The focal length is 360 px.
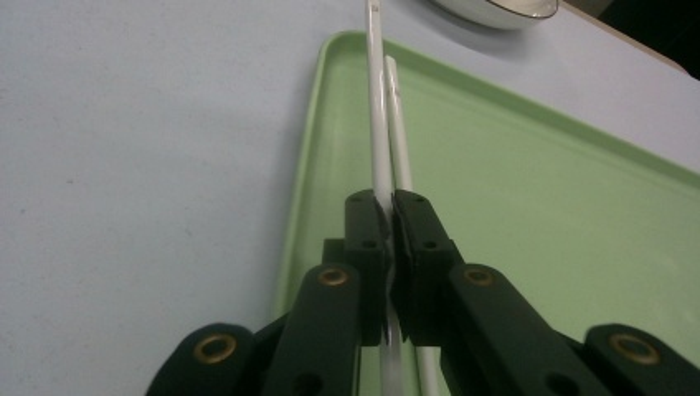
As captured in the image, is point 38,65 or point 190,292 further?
point 38,65

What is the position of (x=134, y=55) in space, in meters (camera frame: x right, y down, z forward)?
(-0.091, -0.060, 0.149)

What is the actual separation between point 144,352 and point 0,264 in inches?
1.83

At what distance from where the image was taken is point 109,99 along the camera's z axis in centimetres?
13.5

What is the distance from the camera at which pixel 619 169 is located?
25.7 cm

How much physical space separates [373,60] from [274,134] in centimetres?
5.3

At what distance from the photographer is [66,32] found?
0.143m

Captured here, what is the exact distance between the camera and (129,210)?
118mm

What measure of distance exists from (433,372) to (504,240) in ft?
0.303

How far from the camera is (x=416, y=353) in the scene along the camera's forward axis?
0.368 feet

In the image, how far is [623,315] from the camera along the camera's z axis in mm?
183

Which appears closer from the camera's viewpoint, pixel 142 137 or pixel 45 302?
pixel 45 302

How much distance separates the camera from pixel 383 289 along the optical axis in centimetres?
7.6

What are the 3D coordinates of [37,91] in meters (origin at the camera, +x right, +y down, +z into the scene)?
(-0.111, -0.038, 0.126)

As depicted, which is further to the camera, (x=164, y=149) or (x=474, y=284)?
(x=164, y=149)

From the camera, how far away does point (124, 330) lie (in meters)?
0.100

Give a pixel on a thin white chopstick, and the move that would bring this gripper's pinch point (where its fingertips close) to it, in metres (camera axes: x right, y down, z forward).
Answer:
(378, 124), offset (0.000, -0.033, 0.011)

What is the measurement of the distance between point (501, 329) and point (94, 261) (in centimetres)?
11.2
